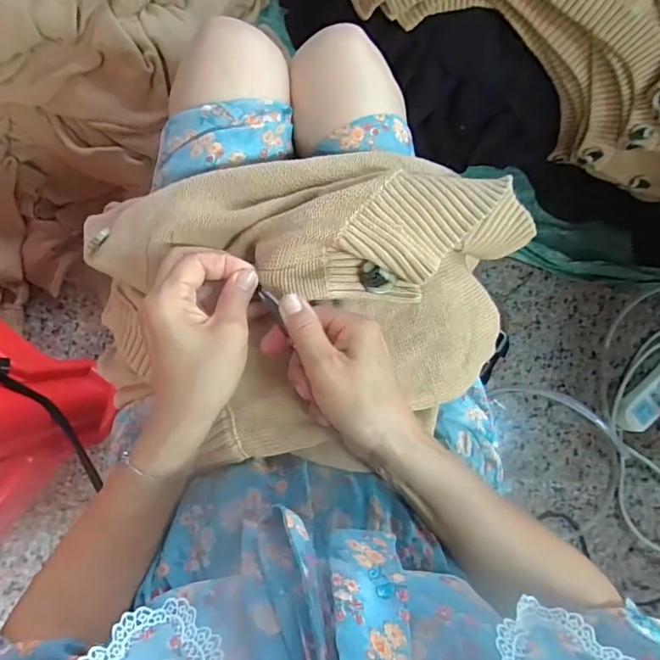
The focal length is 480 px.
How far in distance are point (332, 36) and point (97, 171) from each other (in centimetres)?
41.8

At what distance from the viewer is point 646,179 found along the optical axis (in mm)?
677

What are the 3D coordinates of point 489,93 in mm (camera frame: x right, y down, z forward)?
(226, -336, 677)

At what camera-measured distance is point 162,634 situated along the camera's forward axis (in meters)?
0.226

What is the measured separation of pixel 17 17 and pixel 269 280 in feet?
1.707

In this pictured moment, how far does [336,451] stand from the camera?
34.3 centimetres

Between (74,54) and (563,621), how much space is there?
2.514 feet

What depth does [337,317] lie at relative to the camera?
1.052 ft

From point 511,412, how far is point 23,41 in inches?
34.50

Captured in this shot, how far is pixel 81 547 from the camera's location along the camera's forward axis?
300mm

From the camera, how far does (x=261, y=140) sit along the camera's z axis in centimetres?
38.4

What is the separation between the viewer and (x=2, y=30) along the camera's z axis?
573mm

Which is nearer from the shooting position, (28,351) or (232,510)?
(232,510)

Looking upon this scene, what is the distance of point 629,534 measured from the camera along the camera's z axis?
31.76 inches

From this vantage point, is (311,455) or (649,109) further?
(649,109)

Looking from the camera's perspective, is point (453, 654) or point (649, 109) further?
point (649, 109)

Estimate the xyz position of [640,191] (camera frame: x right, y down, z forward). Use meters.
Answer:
(0.456, -0.204, 0.699)

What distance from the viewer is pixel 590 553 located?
31.72 inches

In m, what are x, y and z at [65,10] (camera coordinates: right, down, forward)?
(-0.321, -0.388, 0.577)

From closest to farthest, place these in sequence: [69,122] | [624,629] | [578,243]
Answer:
[624,629] → [69,122] → [578,243]

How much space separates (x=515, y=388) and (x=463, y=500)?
55.8 cm

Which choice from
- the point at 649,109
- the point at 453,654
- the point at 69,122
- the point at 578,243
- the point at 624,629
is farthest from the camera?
the point at 578,243

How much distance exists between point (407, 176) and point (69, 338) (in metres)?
0.631
